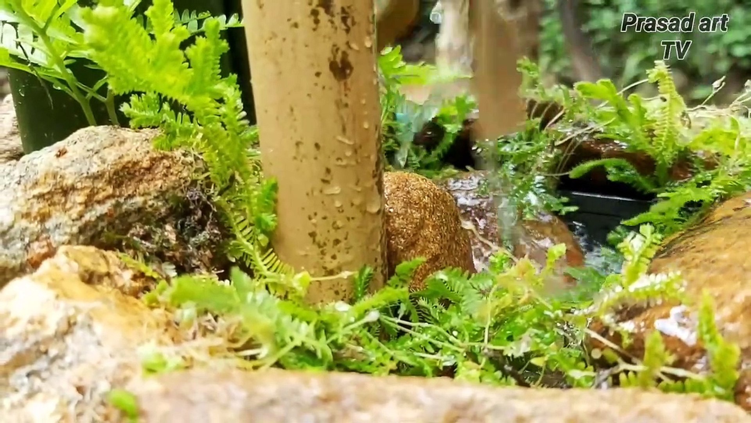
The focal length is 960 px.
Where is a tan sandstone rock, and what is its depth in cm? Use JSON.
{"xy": [423, 226], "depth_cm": 64.3}
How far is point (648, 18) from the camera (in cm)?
87.2
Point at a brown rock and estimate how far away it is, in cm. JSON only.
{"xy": [613, 150], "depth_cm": 81.0}
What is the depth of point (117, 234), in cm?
54.2
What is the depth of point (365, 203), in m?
0.559
